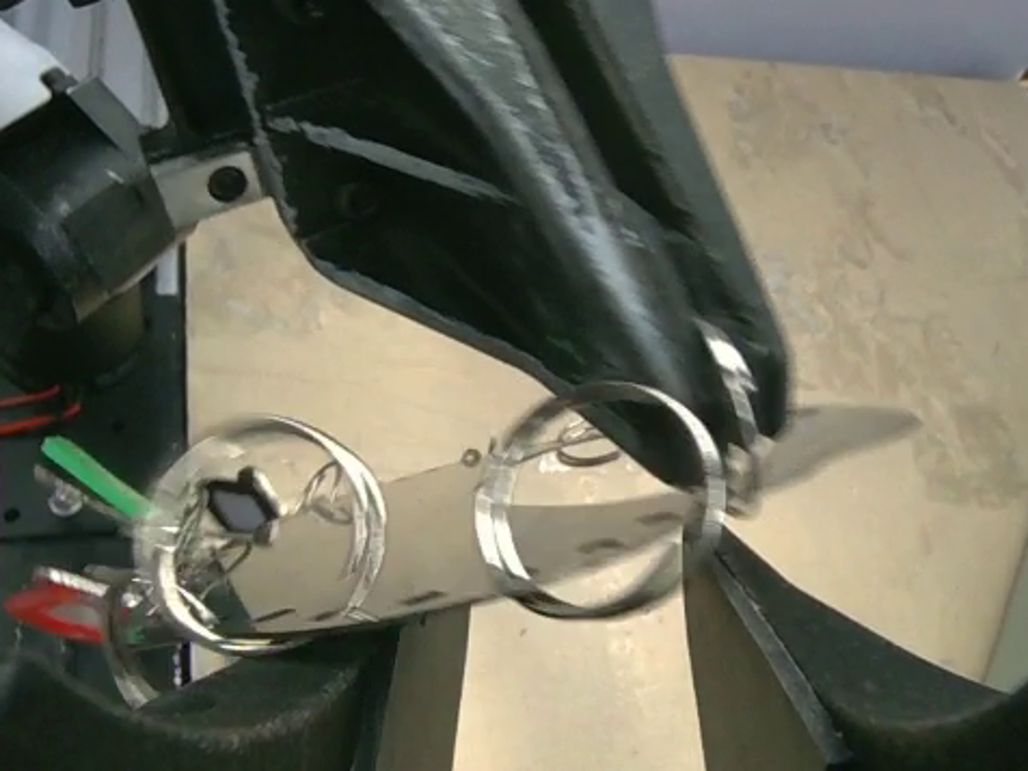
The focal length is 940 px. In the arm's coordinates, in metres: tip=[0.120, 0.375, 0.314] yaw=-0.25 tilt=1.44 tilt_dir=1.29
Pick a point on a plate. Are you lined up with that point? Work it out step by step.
Plate: pixel (413, 538)
Where the gripper would land if it went straight down: (574, 571)
Offset right in the picture ≈ -0.029 m
Offset up in the picture ≈ -0.020 m (measured parallel to the ground, though from here the point appears above the landing spot)
Picture right, in the arm's axes = (cos(yaw), sin(yaw)) = (cos(-0.25), sin(-0.25)) = (0.969, -0.247)
Picture up, in the arm's axes = (-sin(yaw), cos(yaw)) = (0.247, 0.969)
Move = offset right × picture right + offset up × picture up = -0.029 × (0.969, -0.247) + (-0.020) × (0.247, 0.969) = (-0.033, -0.012) m
New position = tip + move = (0.120, 0.375) + (-0.033, -0.012) = (0.087, 0.363) m
Distance to move = √((-0.033)² + (-0.012)²) = 0.035 m
Lined up (within 0.02 m)? 0.035 ≥ 0.02, so no
